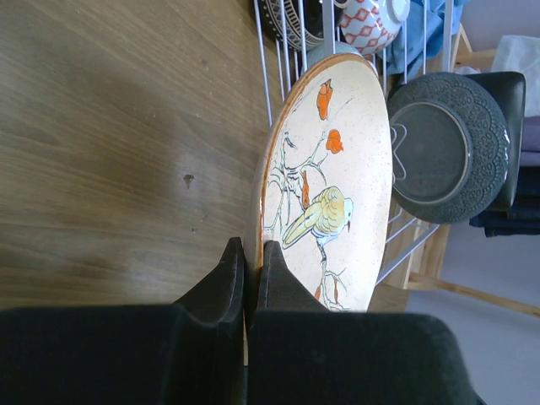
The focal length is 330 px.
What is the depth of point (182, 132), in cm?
31.3
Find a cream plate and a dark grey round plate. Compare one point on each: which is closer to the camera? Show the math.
Cream plate: at (323, 183), depth ~ 19.9 cm
Dark grey round plate: at (452, 151), depth ~ 42.3 cm
Compare the depths: 19.9 < 42.3
Closer to the camera: cream plate
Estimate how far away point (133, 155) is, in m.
0.283
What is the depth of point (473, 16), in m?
0.683
